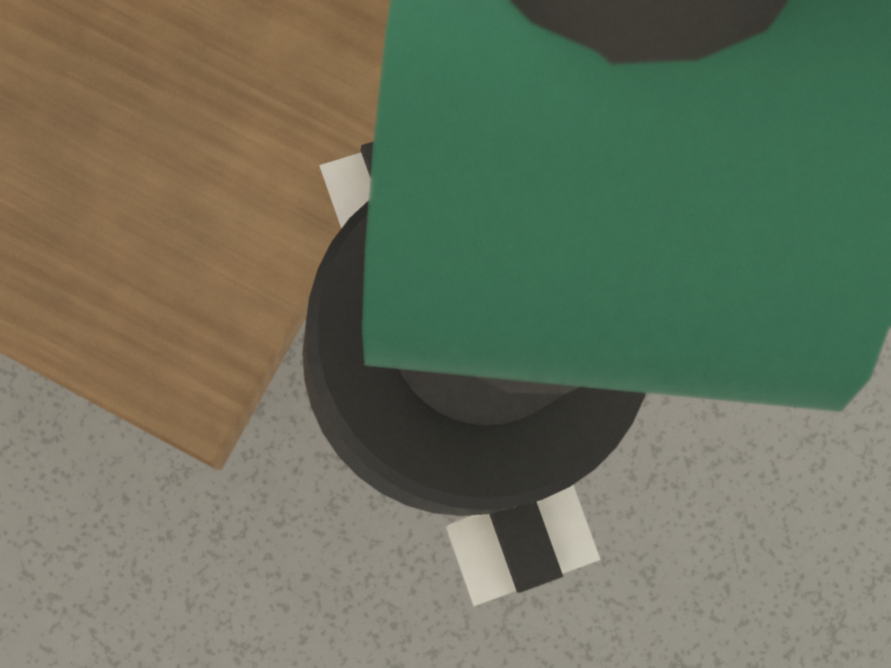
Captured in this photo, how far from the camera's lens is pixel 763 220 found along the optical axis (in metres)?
0.184

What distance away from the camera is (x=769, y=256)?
0.607ft

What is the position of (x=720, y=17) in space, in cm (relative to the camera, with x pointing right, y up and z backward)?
(3.4, 3.9, -18.4)

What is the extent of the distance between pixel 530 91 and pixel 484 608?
121.8 cm

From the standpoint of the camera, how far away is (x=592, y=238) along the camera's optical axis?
0.608 ft

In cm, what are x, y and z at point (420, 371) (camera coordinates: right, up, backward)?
(-0.5, -0.8, -31.9)

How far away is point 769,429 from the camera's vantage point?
54.75 inches

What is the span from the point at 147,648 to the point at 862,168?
1.262m

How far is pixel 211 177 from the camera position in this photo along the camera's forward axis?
0.693 m

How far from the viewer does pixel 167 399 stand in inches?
26.74

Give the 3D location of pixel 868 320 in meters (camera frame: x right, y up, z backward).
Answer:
(0.054, 0.002, -0.189)

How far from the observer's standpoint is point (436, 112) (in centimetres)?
18.3

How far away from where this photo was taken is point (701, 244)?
0.607 ft

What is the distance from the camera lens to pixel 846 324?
7.46 inches

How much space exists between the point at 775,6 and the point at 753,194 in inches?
1.00

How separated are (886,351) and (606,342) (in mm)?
1270

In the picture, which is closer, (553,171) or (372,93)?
(553,171)

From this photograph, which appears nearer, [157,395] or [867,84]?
[867,84]

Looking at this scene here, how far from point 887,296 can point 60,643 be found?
127.8cm

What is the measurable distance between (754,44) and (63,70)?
56.5 cm

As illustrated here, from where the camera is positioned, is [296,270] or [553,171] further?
[296,270]
